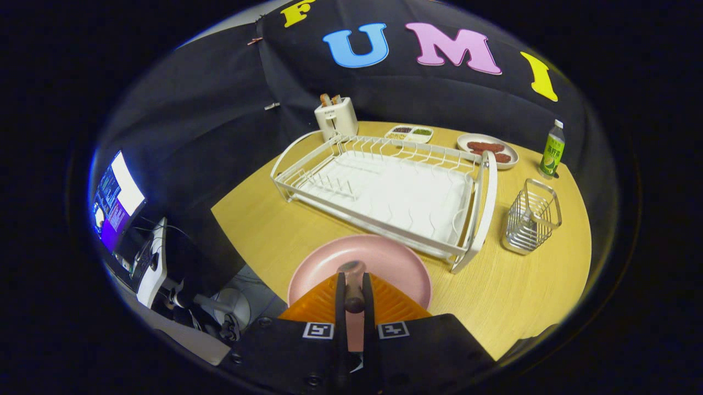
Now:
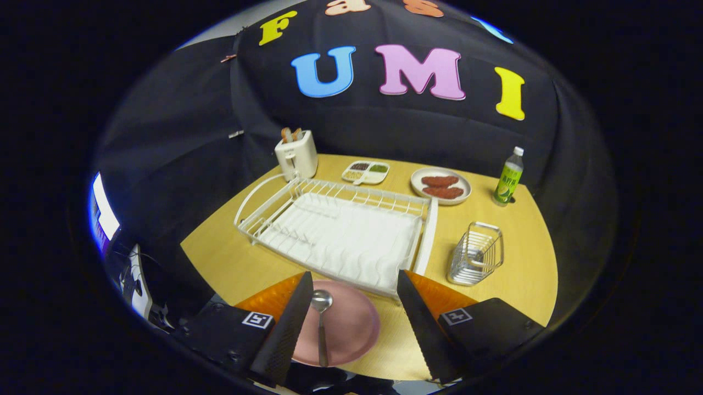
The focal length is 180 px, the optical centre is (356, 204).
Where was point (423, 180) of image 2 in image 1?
[469, 144]
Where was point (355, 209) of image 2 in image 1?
[400, 165]
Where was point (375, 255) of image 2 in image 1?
[426, 209]
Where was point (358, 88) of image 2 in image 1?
[394, 59]
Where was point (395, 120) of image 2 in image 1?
[435, 88]
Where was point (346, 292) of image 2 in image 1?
[393, 247]
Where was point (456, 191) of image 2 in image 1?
[503, 157]
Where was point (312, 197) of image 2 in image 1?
[355, 154]
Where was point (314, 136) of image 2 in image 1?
[353, 103]
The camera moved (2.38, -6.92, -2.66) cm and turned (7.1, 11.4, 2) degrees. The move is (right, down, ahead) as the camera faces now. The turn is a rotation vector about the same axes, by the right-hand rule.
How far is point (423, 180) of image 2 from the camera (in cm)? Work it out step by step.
Match in image 1: (469, 144)
Lens distortion: too large to triangulate
Estimated depth ≈ 55.9 cm
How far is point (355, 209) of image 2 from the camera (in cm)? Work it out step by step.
Match in image 1: (400, 165)
Lens distortion: too large to triangulate
Estimated depth ≈ 46.5 cm
